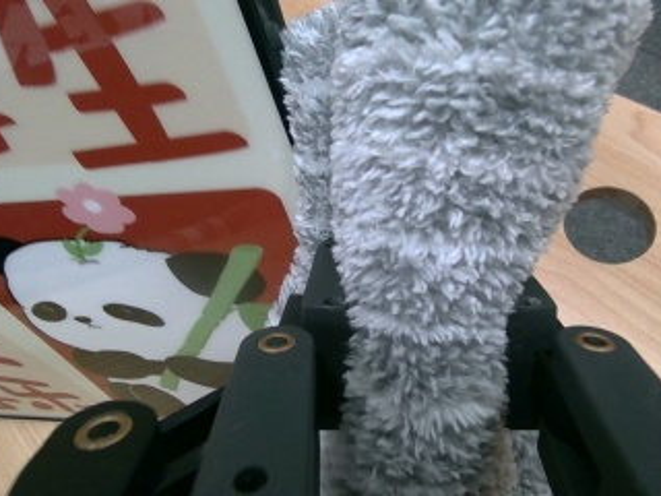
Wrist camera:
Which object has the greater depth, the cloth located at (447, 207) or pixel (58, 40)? pixel (58, 40)
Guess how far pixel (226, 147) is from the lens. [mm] roughly 111 mm
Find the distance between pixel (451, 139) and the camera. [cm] roughly 6.6 cm
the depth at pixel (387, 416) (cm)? roughly 7.7 cm
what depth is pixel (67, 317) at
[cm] roughly 18.8 cm
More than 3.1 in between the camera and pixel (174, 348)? yes
